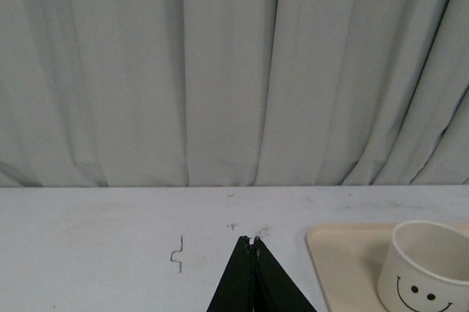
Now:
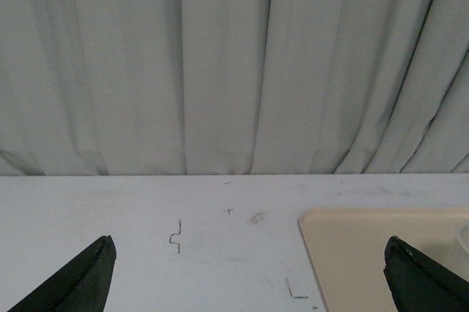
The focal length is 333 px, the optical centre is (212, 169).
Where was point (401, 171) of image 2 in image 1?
[411, 183]
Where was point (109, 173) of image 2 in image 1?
[108, 184]
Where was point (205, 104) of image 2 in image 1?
[208, 115]
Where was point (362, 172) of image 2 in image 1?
[370, 184]
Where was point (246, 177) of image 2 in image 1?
[250, 189]
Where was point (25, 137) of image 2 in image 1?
[21, 148]
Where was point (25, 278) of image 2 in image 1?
[18, 299]
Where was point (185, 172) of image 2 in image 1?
[187, 183]
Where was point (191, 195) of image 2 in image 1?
[193, 208]
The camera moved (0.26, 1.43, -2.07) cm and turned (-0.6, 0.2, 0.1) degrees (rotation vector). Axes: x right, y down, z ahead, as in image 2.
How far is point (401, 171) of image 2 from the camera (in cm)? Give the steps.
Same point in image 1: (411, 183)
Lens distortion: small
Without the rotation = (411, 183) rotated by (0.6, -0.2, -0.1) degrees = (409, 179)
Parallax in x = 409 - 401 = 8 px, too small to triangulate
Estimated depth ≈ 62.7 cm
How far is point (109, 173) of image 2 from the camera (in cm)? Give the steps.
Same point in image 1: (108, 184)
Lens distortion: small
Without the rotation = (108, 184) rotated by (0.6, -0.2, -0.1) degrees = (107, 181)
Parallax in y = 181 - 173 = 8 px, too small to triangulate
Estimated depth ≈ 60.8 cm
